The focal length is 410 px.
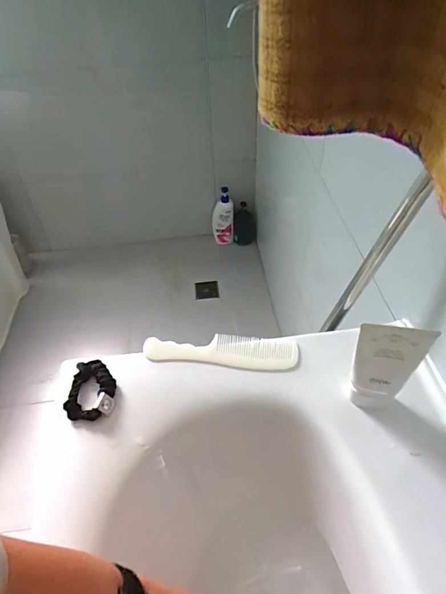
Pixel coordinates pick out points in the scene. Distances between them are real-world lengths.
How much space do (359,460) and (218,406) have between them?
0.187m

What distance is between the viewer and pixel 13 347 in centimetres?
182.5

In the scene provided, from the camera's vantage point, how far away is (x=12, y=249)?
1947mm

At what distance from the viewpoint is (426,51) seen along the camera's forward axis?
21.3 cm

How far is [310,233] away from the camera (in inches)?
71.85

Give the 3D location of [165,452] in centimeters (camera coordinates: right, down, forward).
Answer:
(-7.3, 19.6, 51.1)

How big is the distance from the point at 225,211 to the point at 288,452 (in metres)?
1.506

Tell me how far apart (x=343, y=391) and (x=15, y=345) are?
1701 millimetres

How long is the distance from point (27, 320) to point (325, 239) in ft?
4.653

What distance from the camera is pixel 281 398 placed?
1.761 feet

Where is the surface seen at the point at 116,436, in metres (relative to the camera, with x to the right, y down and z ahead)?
(-0.132, 0.173, 0.505)

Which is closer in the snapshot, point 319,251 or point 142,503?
point 142,503

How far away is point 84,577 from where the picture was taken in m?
0.286

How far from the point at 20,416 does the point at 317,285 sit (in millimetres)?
1344

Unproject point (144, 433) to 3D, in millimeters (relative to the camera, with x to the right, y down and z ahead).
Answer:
(-98, 172, 510)

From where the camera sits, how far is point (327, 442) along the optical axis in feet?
1.694

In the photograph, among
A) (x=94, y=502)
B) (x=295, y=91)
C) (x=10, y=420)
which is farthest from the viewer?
(x=10, y=420)

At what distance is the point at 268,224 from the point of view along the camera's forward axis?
1.887 m

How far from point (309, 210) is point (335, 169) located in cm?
21.9

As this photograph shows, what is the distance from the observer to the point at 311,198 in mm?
1738

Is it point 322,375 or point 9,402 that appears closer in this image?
point 322,375

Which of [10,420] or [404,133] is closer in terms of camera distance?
[404,133]

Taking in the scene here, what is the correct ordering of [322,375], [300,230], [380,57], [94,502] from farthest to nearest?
[300,230] → [322,375] → [94,502] → [380,57]
